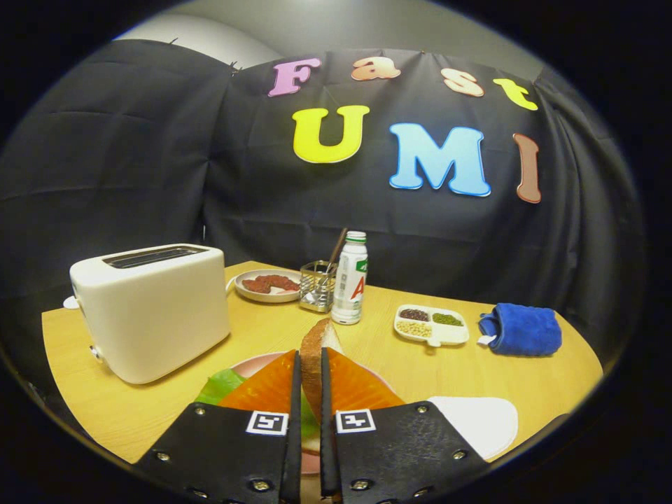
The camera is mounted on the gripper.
How far from the camera would you say the metal holder @ (317,286) is? Give it in meters.
Answer: 0.512 meters
Between the leafy greens @ (220,386) and the white bottle @ (351,279), which is further from where the shot was taken?
Answer: the white bottle
Is the white toaster @ (150,311) nearer than 0.1 meters to the camera or not? (Y/N)
Answer: N
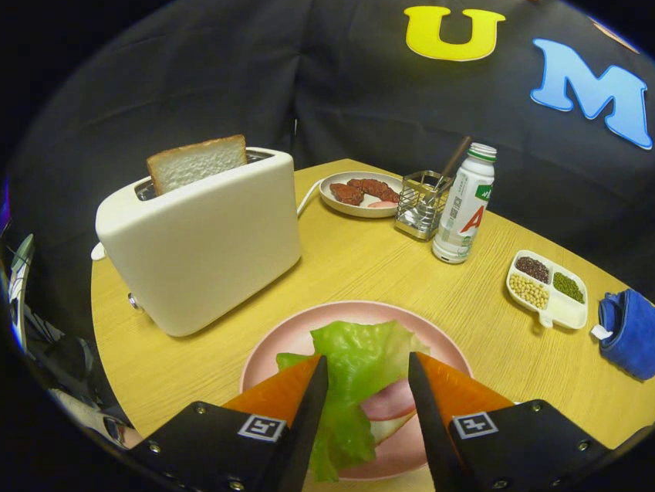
How far from the camera would you say the toaster @ (201,244) is? Give it in meters.
Answer: 0.222 meters
Between the caddy @ (420,205) and the plate @ (444,352), which is further from where the shot was taken?
Answer: the caddy
Is pixel (320,242) nearer than 0.9 meters to the camera or not? (Y/N)
Answer: Y
